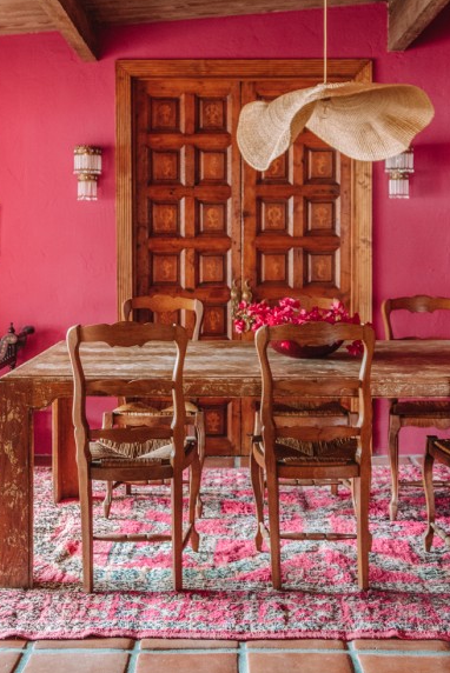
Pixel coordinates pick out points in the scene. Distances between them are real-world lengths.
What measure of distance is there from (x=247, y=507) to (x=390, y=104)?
219cm

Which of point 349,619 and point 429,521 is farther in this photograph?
point 429,521

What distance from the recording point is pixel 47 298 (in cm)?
526

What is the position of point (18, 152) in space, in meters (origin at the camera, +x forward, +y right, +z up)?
(5.12, -1.37, 1.22)

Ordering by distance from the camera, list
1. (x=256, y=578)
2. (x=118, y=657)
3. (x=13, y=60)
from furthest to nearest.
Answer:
(x=13, y=60) → (x=256, y=578) → (x=118, y=657)

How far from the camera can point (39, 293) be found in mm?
5253

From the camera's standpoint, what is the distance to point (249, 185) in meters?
5.19

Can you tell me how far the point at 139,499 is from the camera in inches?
173

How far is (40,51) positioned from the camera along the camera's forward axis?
5017 millimetres

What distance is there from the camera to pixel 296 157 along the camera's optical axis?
5.16 m

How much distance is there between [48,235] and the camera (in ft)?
17.1

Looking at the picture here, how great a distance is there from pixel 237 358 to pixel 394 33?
8.20 ft

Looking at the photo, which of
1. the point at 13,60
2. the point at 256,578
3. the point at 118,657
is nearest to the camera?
the point at 118,657

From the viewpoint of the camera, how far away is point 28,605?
10.4ft

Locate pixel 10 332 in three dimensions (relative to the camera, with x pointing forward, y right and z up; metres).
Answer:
(5.13, -1.38, 0.04)

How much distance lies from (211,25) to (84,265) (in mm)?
1809

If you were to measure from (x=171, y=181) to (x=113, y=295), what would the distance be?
857 mm

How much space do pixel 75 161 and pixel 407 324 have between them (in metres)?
2.41

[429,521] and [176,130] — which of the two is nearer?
[429,521]

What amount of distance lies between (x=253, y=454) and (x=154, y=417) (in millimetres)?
614

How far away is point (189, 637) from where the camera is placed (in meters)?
2.92

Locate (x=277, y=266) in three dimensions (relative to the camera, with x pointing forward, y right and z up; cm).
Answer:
(529, 36, 48)

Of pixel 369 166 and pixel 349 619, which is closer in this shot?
pixel 349 619
